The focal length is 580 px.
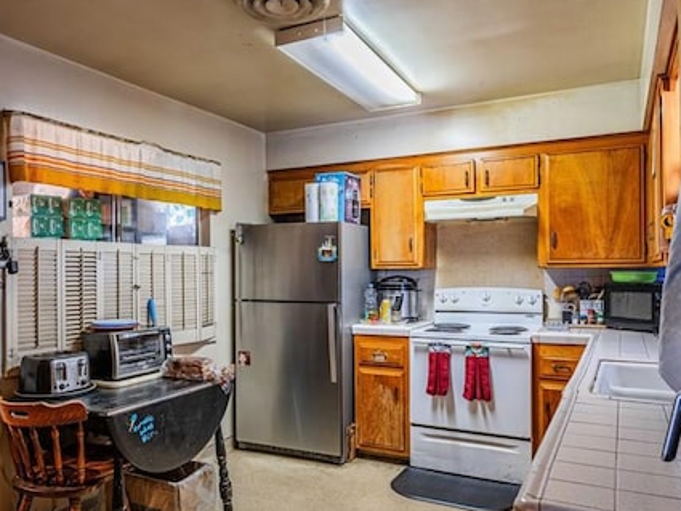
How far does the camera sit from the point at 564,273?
13.1 ft

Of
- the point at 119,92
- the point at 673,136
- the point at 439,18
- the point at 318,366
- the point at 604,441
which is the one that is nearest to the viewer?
the point at 604,441

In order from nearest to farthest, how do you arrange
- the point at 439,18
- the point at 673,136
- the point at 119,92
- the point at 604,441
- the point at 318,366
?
the point at 604,441, the point at 673,136, the point at 439,18, the point at 119,92, the point at 318,366

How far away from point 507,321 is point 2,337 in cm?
308

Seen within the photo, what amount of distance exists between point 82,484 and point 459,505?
1.94m

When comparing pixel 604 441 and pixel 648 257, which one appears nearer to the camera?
pixel 604 441

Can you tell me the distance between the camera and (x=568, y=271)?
398cm

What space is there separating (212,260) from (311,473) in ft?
5.10

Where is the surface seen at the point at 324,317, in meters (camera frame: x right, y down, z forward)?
(-0.11, 0.42, 3.86)

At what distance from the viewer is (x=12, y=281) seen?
104 inches

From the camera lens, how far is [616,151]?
358 centimetres

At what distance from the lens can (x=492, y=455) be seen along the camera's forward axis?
3520mm

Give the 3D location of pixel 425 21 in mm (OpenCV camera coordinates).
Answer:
(373, -1034, 2587)

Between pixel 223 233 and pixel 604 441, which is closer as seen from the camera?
pixel 604 441

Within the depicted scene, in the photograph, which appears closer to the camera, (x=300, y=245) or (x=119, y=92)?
(x=119, y=92)

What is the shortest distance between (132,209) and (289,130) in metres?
1.53

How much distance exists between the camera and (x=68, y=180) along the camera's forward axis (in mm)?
2879

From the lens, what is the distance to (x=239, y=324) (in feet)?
13.5

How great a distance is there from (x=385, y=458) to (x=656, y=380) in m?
2.00

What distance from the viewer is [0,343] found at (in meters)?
2.61

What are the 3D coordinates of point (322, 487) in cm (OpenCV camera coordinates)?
(-11, 138, 341)

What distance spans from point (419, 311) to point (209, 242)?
1.63 m

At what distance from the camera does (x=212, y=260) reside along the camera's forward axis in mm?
3940
